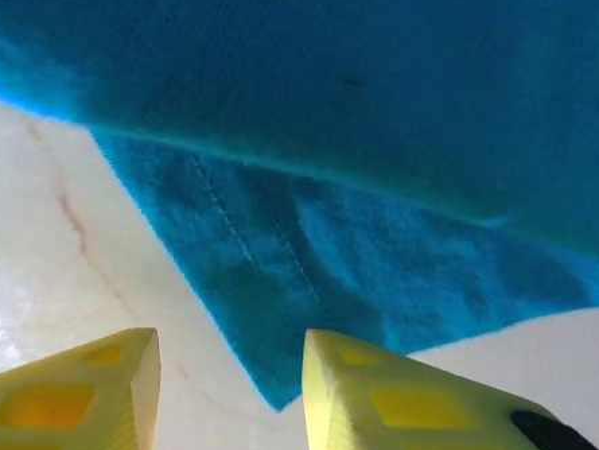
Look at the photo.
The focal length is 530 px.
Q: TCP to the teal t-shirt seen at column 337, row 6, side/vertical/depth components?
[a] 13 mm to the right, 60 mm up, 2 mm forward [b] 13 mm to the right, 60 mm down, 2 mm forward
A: [a]
